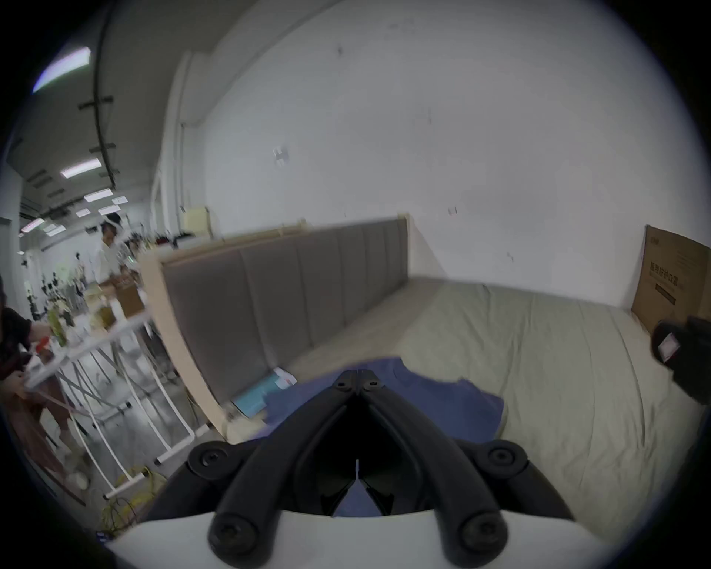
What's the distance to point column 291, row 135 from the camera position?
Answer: Depth: 1.433 m.
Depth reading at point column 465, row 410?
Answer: Point column 465, row 410 sits about 0.351 m away.
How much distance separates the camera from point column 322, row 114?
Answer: Looks like 1.224 m.
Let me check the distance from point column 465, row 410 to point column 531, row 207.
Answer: Close to 1.011 m.
